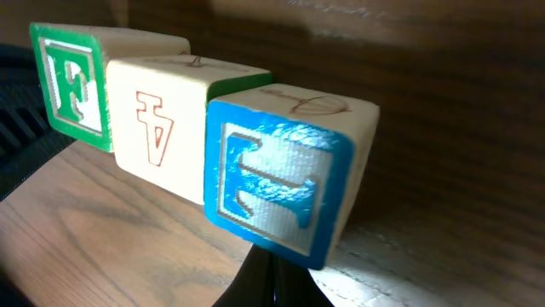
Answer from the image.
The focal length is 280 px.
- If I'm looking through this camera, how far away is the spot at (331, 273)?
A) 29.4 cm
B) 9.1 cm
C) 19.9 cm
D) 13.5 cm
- B
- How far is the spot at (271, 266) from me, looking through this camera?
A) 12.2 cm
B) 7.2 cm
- B
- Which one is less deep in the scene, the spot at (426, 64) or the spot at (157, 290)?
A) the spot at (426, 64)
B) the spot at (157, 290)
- A
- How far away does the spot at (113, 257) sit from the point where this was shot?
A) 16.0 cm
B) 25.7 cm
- A
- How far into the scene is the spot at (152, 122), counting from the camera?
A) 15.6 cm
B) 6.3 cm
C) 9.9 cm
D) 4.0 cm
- B
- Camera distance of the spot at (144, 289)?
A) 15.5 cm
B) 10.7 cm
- A
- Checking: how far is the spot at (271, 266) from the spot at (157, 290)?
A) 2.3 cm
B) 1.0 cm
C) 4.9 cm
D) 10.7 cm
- D
